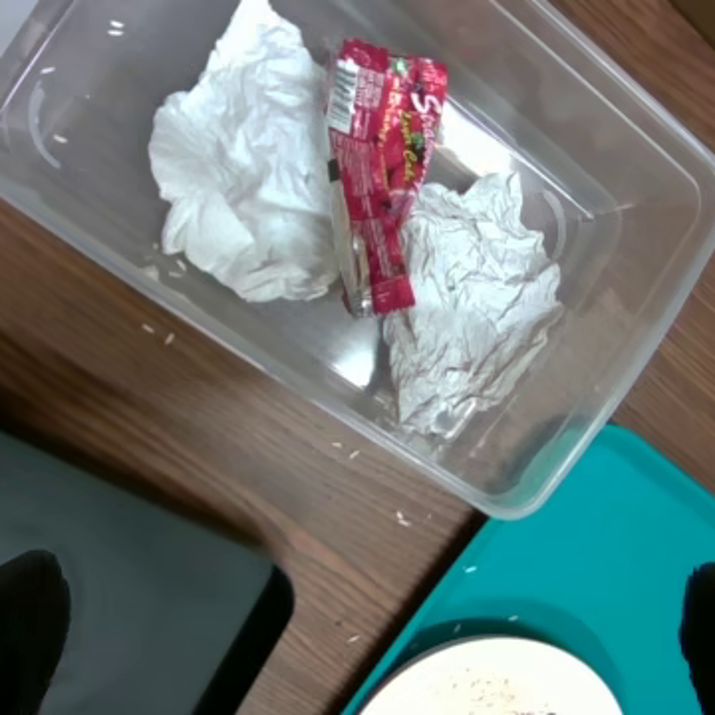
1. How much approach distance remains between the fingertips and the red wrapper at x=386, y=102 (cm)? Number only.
27.8
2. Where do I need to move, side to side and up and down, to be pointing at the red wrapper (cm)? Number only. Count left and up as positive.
(-0.4, +4.6)
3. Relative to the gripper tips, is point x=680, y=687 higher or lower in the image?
lower
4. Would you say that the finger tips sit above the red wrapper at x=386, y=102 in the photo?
no
